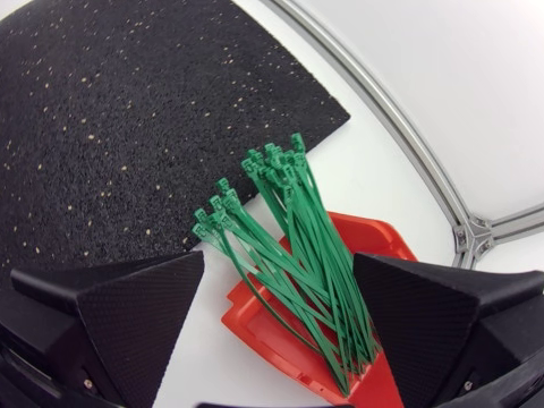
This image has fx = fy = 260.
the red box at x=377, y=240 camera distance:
8 inches
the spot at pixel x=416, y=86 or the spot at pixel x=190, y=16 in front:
The spot at pixel x=190, y=16
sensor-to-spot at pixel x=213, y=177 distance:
11 inches
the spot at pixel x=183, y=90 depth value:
11 inches
